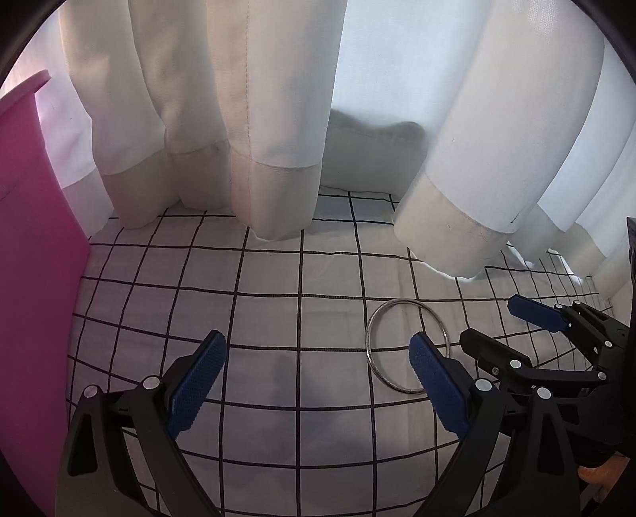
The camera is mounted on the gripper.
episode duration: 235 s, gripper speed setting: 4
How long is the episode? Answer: 235 s
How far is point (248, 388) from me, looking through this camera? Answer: Roughly 13.4 cm.
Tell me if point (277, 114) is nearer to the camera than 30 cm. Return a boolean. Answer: True
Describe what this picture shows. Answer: Black grippers with blue pads reach over a white surface with dark grid lines, where a thin metal ring lies near white curtains and a pink container.
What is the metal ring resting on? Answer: The metal ring is resting on a white surface with a grid of dark lines.
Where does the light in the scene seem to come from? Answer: From behind the curtains
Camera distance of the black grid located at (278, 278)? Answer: Looks like 18.0 cm.
